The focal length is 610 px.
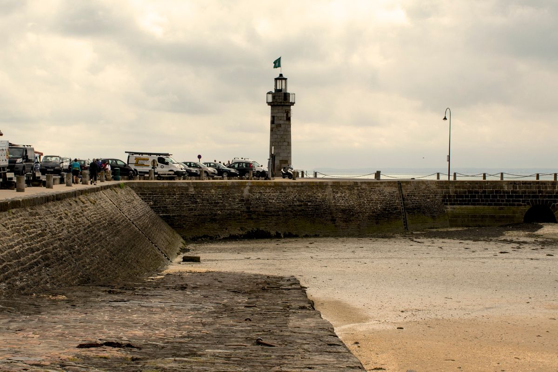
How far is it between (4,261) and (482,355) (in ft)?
30.2

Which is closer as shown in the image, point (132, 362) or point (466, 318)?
point (132, 362)

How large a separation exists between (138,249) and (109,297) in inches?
323

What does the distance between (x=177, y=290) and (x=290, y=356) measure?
5.83m

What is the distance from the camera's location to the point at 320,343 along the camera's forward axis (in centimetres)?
969

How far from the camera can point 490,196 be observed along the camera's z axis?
36000mm

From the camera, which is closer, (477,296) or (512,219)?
(477,296)

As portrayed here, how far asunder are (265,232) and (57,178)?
10.8m

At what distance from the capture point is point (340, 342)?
998 cm

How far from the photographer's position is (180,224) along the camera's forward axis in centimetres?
3055

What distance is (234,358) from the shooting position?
28.0 feet

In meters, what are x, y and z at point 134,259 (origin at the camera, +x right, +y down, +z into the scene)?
(-4.51, 2.29, 19.03)

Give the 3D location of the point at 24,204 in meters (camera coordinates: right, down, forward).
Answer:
(-6.22, 0.45, 14.89)

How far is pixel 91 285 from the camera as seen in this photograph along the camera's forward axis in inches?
548

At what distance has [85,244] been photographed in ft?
54.7

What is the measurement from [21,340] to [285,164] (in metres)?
36.8

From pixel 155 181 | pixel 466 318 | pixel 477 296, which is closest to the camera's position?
pixel 466 318

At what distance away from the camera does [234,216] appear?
31.7 m

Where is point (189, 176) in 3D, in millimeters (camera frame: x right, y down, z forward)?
(-5940, -605, 40656)

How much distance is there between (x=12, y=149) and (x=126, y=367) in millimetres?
26162

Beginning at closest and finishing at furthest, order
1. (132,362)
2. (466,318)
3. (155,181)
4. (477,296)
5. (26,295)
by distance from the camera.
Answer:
1. (132,362)
2. (26,295)
3. (466,318)
4. (477,296)
5. (155,181)

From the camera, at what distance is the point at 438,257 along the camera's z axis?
965 inches

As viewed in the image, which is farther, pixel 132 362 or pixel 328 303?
pixel 328 303
